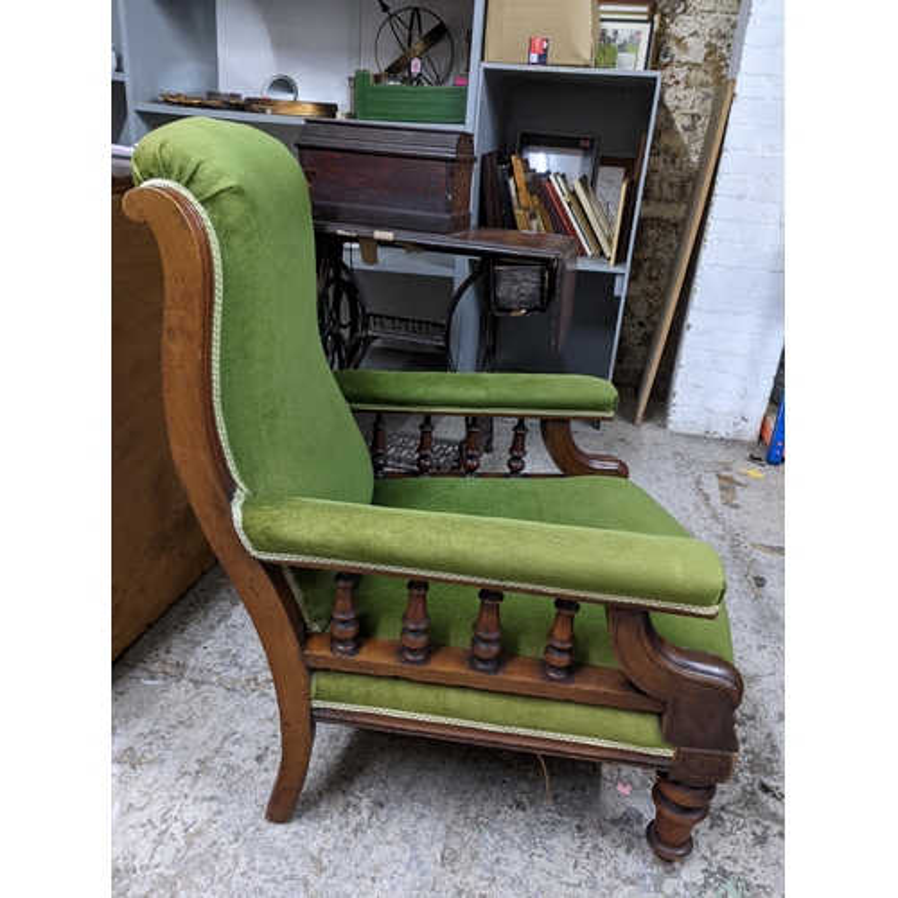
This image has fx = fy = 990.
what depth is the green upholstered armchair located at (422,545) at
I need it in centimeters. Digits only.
119.7
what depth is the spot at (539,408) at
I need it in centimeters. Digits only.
163.0
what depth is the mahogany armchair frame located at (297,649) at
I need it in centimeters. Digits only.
129.1
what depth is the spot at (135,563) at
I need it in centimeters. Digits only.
163.6
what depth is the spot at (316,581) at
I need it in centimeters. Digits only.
131.6
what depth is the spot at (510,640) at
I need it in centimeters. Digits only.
130.2
